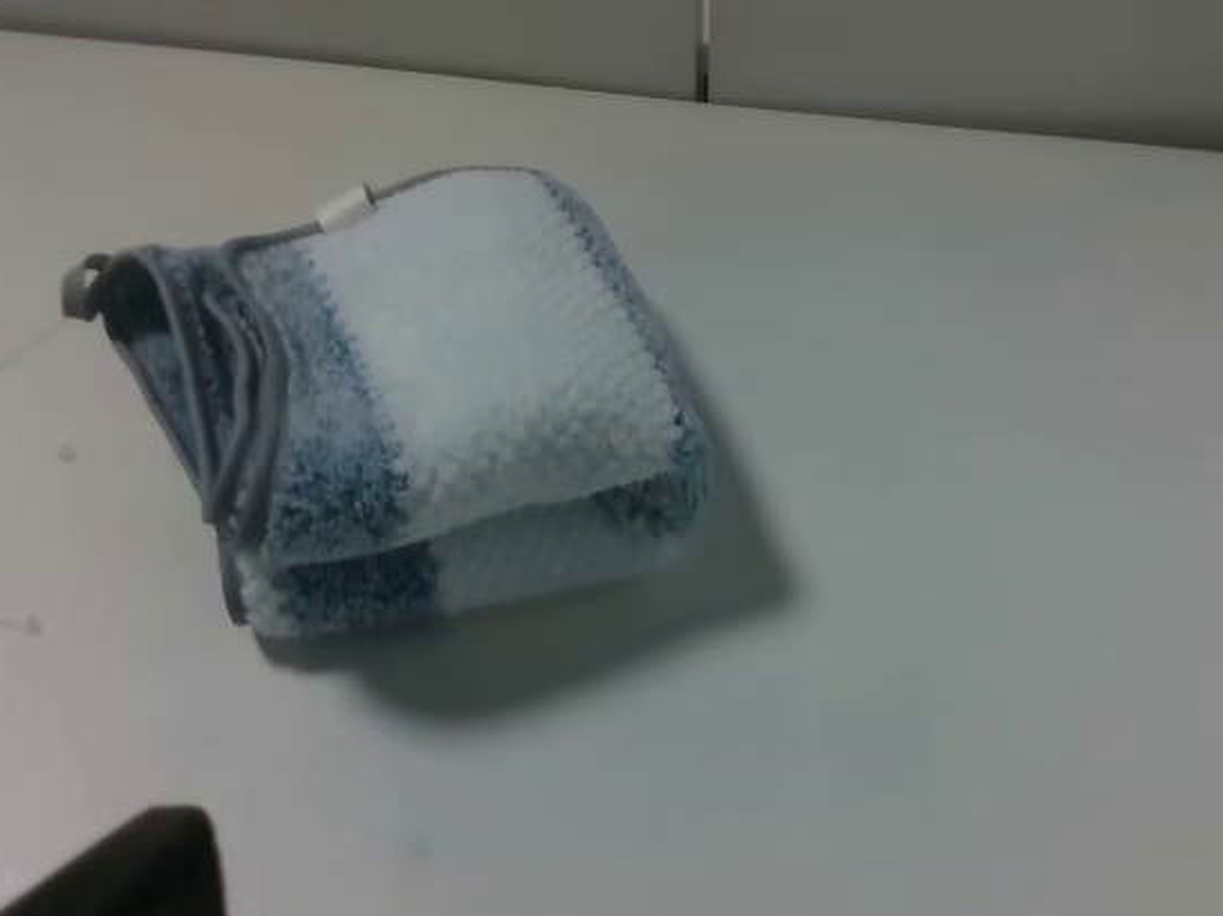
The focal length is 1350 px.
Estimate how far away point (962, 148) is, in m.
0.661
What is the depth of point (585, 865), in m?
0.406
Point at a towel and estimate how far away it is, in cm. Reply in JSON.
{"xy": [422, 404], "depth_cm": 41.7}
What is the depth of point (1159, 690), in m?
0.451
